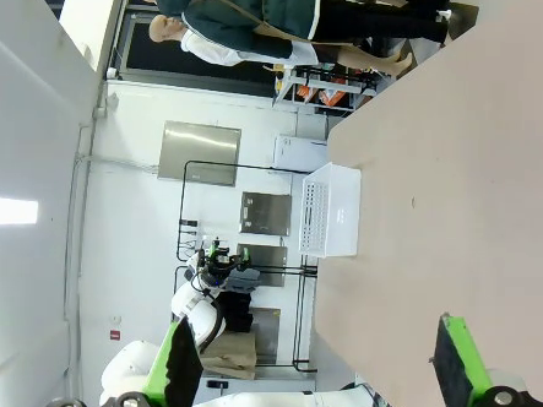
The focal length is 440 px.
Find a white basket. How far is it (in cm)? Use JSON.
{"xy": [331, 209], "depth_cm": 97.0}
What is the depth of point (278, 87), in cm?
355.4
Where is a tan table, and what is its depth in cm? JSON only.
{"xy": [530, 130], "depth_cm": 44.8}
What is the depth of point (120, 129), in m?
4.063
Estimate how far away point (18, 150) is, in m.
2.580
